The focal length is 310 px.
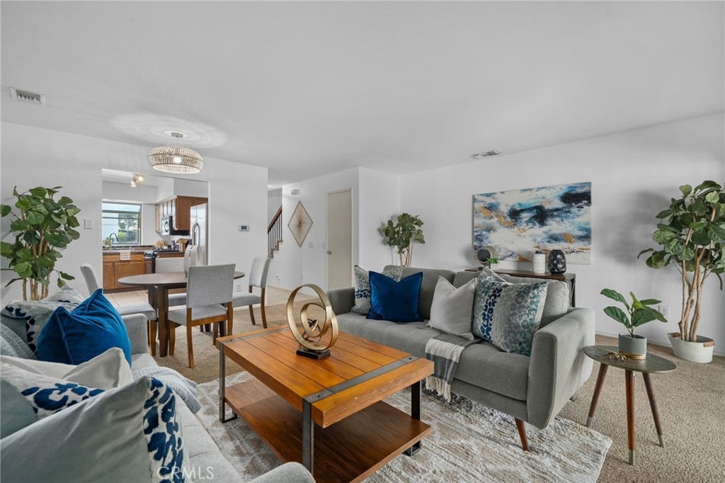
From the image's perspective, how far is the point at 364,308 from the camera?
112 inches

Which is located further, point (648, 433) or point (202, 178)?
point (202, 178)

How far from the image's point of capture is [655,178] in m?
3.47

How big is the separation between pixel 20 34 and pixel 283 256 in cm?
565

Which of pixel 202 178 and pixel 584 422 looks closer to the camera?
pixel 584 422

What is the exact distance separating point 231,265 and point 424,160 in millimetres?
3307

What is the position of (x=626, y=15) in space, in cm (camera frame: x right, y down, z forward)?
(151, -129, 180)

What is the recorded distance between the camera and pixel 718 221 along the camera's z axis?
2822 millimetres

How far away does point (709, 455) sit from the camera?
5.52 ft

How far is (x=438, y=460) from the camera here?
1.61m

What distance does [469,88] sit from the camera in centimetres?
262

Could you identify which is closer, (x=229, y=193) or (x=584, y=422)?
(x=584, y=422)

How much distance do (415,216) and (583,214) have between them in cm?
248

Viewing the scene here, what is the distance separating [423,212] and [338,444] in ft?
15.1

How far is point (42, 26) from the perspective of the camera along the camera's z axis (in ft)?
6.10

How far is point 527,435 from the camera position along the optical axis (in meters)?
1.82

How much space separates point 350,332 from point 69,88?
311 centimetres

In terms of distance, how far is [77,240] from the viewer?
147 inches

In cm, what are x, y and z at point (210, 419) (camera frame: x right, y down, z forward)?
(-95, 111, 196)

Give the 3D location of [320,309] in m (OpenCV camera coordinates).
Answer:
(-0.66, 1.08, 4.94)

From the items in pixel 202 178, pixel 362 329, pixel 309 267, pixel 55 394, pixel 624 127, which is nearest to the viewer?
pixel 55 394

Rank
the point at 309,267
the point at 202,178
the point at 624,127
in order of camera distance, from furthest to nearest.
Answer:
the point at 309,267 → the point at 202,178 → the point at 624,127

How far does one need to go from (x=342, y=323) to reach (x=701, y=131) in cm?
413
